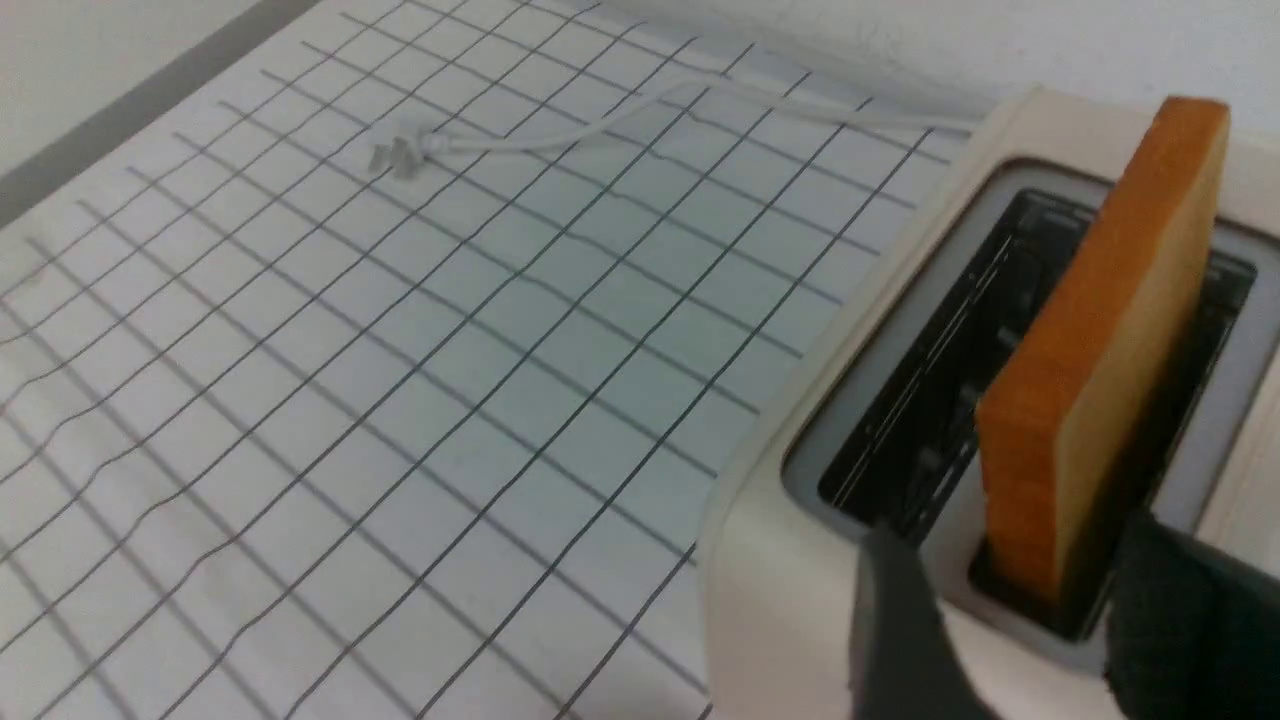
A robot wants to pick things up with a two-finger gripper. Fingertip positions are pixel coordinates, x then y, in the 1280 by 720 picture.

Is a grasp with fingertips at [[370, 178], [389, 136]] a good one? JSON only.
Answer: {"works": false, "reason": "misses"}

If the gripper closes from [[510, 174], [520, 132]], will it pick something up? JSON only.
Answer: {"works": true}

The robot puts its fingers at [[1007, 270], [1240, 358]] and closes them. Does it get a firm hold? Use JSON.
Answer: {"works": true}

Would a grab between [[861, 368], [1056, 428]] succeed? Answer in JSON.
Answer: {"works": false, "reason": "finger_hits_object"}

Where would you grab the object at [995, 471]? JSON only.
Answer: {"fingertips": [[1015, 303], [1201, 371]]}

